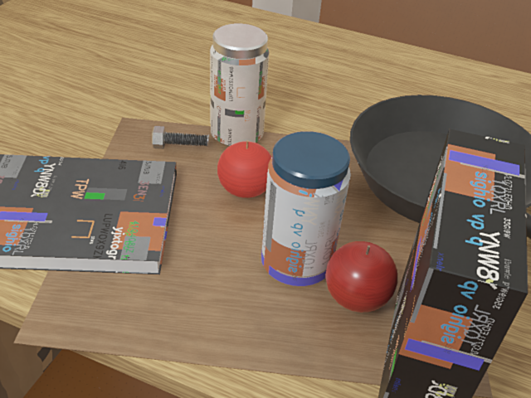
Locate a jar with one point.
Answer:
(238, 83)

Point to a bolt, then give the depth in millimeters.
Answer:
(176, 138), 768 millimeters

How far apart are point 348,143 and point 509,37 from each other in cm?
271.7

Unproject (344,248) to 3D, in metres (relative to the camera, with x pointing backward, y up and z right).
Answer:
(-0.583, -0.047, 0.076)

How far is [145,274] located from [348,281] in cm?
20.6

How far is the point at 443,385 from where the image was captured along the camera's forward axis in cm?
44.1

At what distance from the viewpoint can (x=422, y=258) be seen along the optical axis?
0.433 meters

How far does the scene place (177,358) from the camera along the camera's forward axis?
549mm

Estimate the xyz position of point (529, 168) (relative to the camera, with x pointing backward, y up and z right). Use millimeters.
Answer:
(-750, 37, 324)

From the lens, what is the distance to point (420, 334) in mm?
414

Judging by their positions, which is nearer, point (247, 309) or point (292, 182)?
point (292, 182)

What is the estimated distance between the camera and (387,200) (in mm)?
700

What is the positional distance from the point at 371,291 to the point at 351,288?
0.72 inches

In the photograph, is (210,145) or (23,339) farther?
(210,145)

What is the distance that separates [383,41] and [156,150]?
1.561 ft

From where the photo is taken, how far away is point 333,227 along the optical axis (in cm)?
57.2

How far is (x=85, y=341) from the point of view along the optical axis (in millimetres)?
557

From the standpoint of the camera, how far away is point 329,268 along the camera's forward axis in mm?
583
